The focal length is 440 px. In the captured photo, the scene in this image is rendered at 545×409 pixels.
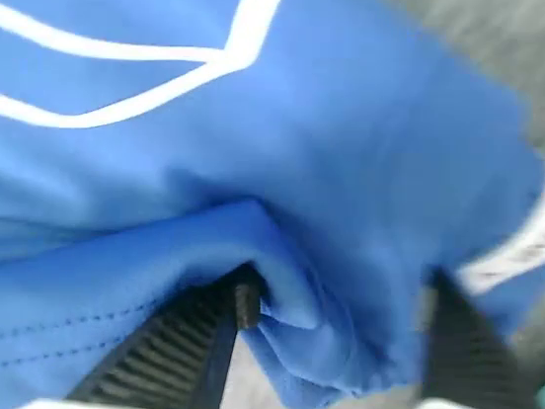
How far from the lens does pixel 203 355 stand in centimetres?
9.4

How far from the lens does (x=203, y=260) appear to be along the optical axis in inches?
4.45

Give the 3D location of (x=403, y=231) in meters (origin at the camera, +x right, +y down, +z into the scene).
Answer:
(0.036, 0.007, 0.121)

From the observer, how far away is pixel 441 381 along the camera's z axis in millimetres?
84

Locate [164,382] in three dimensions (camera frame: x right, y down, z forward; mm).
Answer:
(-20, 34, 86)

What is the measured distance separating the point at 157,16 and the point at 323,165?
2.07 inches

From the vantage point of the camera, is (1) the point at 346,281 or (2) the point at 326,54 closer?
(2) the point at 326,54

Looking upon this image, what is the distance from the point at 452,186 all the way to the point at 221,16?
70 mm

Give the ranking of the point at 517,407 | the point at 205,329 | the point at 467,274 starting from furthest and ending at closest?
1. the point at 467,274
2. the point at 205,329
3. the point at 517,407

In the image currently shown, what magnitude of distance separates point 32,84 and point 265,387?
13.2cm

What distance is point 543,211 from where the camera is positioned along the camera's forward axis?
113 millimetres

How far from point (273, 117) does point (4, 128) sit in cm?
6.9

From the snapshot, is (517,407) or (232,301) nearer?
(517,407)

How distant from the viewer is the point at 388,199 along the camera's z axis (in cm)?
11.7

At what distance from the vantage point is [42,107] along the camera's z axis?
0.373ft

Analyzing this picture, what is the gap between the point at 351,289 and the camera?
133 millimetres

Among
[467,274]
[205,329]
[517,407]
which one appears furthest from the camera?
[467,274]

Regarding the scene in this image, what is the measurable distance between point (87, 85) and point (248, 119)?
4.0cm

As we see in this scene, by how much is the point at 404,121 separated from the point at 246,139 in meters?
0.039

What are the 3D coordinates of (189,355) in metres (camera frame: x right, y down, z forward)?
(-0.017, 0.031, 0.093)

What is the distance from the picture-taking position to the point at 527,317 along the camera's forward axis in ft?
0.441

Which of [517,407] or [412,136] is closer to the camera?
[517,407]

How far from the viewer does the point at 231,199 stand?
0.402 feet
